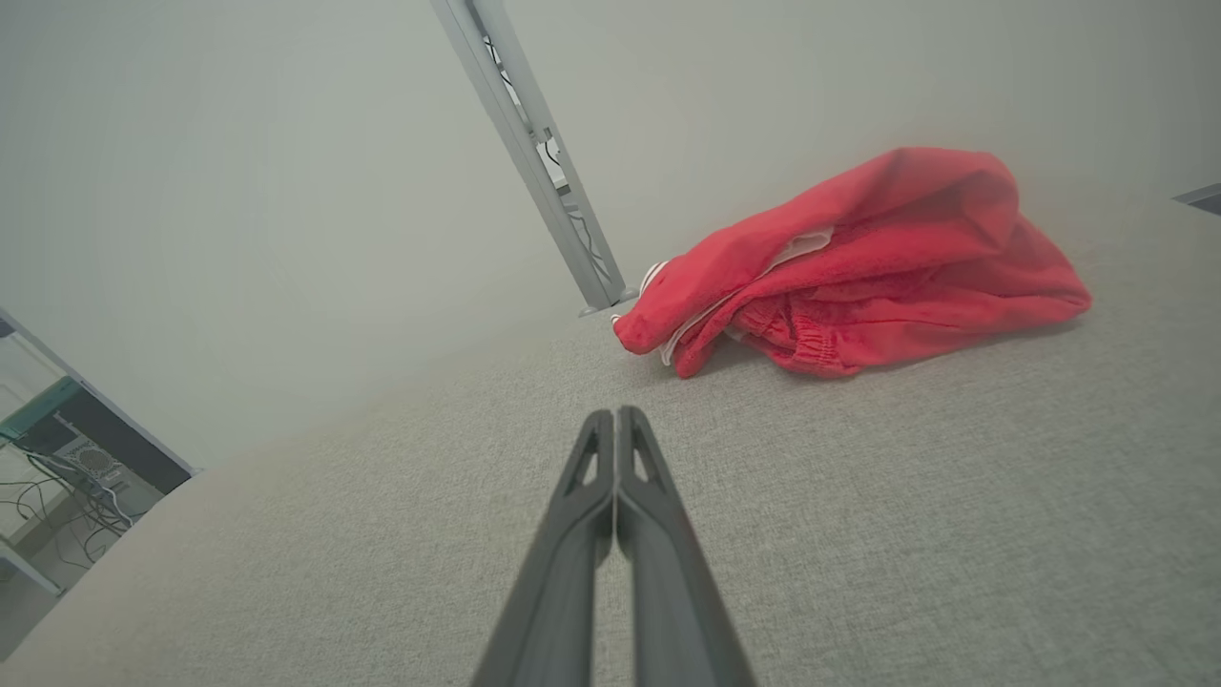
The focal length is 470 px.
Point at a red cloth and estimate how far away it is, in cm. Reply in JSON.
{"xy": [939, 273], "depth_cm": 22.1}
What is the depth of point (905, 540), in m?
0.16
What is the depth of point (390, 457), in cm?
36.6
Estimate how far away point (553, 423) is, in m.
0.31
